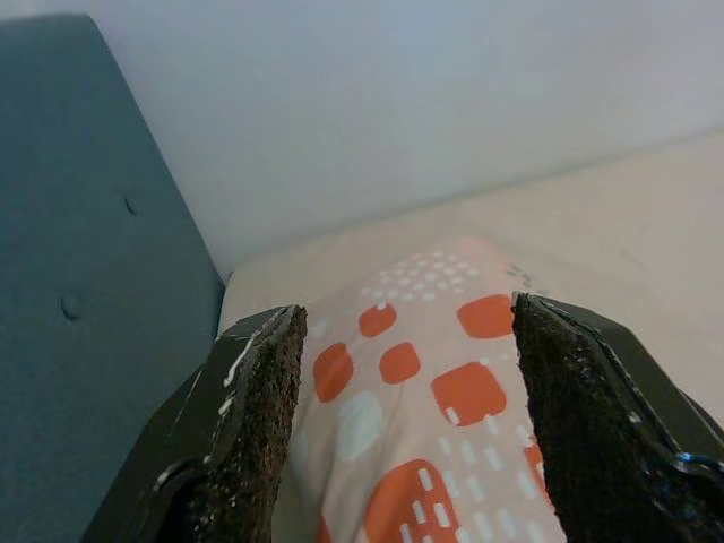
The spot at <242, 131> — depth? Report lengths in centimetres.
The depth is 77.4 cm.

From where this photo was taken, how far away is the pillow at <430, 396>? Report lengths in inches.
Looks like 14.7 in.

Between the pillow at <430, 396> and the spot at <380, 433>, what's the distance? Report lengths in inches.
About 1.9 in apart.

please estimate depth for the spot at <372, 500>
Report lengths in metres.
It's about 0.328 m away.

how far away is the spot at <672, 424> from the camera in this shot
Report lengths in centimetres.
Around 6.1 cm.

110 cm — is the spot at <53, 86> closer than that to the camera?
Yes.

